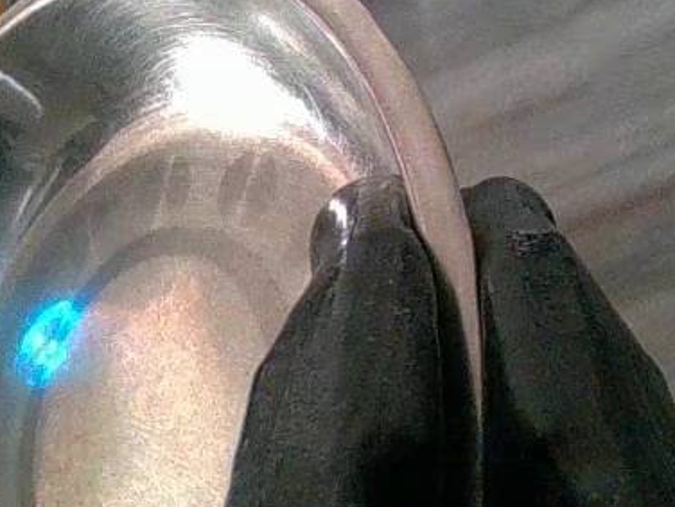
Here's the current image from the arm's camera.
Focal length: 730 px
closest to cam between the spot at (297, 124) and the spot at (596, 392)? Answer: spot at (596, 392)
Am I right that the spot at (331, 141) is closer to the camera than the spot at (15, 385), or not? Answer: Yes
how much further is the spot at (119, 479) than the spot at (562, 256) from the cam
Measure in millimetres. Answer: 74
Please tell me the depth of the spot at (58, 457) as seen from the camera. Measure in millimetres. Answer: 160
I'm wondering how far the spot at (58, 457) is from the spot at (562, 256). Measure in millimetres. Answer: 125
